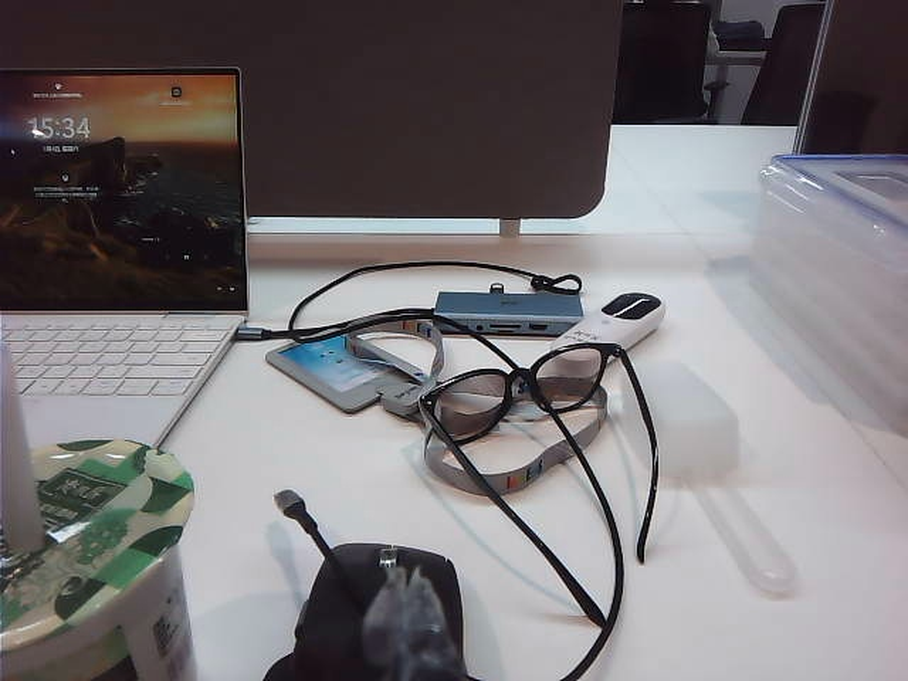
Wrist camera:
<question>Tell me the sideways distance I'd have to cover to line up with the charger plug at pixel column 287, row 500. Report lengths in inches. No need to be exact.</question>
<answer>left: 3</answer>
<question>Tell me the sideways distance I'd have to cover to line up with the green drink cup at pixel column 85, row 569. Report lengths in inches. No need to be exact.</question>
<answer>left: 4</answer>
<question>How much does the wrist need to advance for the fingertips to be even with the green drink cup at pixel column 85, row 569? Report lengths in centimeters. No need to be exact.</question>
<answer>6</answer>
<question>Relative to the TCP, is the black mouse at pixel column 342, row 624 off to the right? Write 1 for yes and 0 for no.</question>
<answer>0</answer>
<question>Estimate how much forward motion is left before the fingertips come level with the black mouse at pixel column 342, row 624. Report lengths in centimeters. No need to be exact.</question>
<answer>8</answer>
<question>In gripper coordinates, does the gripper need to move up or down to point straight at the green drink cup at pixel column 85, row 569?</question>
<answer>down</answer>
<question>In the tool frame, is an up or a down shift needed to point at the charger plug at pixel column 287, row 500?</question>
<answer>down</answer>
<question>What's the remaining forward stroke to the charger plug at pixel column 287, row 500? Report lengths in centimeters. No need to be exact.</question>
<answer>14</answer>
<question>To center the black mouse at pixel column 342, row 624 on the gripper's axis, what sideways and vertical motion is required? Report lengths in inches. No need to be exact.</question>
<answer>left: 1 and down: 5</answer>
